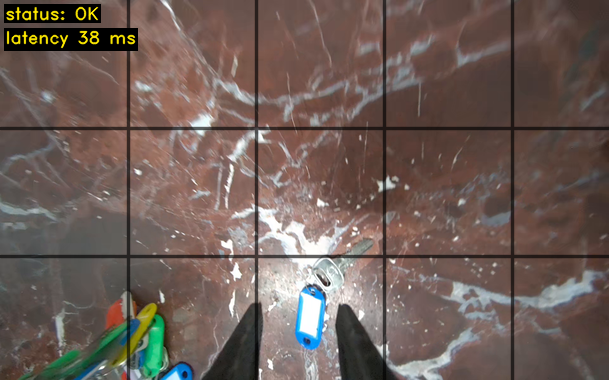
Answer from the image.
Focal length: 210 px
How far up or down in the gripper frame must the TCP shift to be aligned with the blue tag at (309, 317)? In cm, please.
To line the gripper up with the blue tag at (309, 317) in its own frame, it must move 8.0cm down.
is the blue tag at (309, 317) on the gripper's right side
Yes
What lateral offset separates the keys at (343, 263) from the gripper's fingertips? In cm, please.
Taken left-right from the claw, the keys at (343, 263) are located 3.9cm to the right.
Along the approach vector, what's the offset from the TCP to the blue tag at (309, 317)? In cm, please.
Along the gripper's pointing direction, the blue tag at (309, 317) lies ahead of the fingertips by 5.3cm.
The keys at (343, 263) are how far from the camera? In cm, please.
As far as I can tell, the keys at (343, 263) are 17.0cm from the camera.
